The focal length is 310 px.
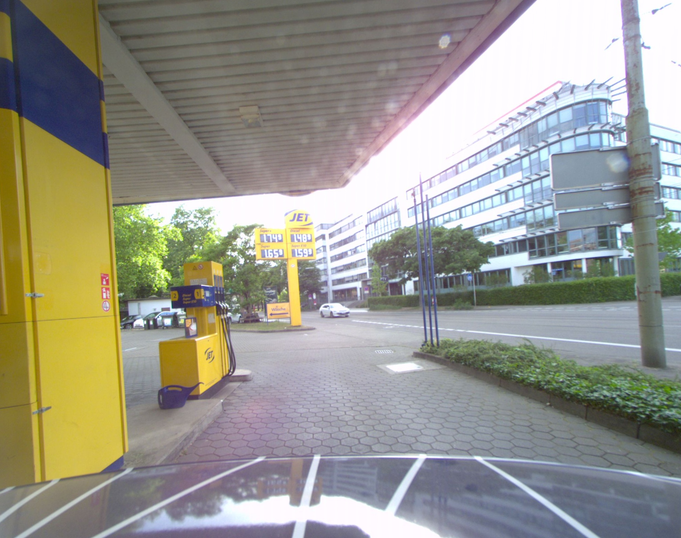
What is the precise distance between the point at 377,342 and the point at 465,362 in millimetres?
6760

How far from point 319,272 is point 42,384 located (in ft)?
223

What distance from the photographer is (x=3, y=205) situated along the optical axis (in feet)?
5.82

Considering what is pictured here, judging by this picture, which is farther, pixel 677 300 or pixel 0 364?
pixel 677 300

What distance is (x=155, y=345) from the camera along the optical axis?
15.2 meters

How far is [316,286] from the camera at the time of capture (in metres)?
67.1

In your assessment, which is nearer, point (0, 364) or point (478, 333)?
point (0, 364)

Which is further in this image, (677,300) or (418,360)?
(677,300)

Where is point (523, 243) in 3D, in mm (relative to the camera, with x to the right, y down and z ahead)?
(21042, -2752, 38580)

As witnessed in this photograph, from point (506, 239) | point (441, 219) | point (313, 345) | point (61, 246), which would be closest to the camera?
point (61, 246)

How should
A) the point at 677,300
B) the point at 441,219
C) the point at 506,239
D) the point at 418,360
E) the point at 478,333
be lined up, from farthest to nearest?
the point at 441,219
the point at 506,239
the point at 677,300
the point at 478,333
the point at 418,360

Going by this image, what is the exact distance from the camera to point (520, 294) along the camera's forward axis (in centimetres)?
2940

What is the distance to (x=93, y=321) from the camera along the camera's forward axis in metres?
2.37

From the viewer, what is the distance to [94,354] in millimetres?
2324

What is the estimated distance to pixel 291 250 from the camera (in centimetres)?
2086

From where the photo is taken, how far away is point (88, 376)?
222 cm

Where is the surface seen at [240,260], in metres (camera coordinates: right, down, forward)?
(-8.32, -0.60, 25.44)

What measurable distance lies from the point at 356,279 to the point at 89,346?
2771 inches

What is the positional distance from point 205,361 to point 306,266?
60.4 m

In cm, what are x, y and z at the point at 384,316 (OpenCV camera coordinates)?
(394, 450, 2909)

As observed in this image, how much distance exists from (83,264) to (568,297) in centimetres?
3141

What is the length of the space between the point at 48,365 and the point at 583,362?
9.79 m

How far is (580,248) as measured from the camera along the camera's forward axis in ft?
119
